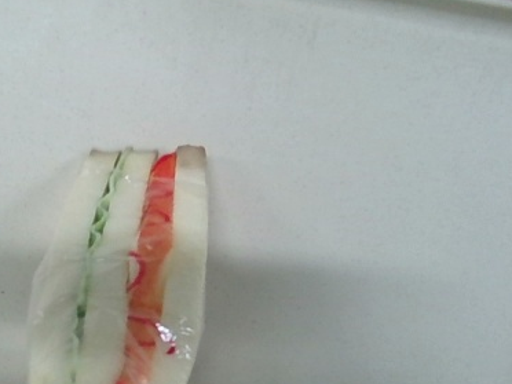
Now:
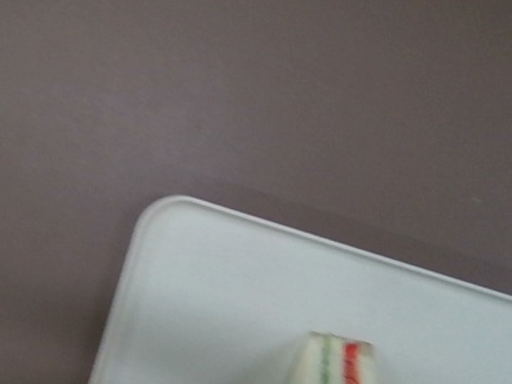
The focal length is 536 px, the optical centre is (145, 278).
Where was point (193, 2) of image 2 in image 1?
out of view
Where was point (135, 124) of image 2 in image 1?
out of view
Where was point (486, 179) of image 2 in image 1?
out of view
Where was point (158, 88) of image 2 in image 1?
out of view
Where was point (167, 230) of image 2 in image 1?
out of view
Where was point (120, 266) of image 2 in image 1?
out of view
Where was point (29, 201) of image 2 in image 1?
out of view
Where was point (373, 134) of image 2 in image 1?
out of view
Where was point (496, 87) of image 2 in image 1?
out of view
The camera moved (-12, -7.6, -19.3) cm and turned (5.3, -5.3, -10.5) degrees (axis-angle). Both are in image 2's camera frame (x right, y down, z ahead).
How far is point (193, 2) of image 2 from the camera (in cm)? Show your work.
Match in image 1: out of view, so can't triangulate
Depth by eye: about 38.4 cm
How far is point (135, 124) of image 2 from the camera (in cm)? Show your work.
Match in image 1: out of view, so can't triangulate
Depth by eye: about 39.5 cm
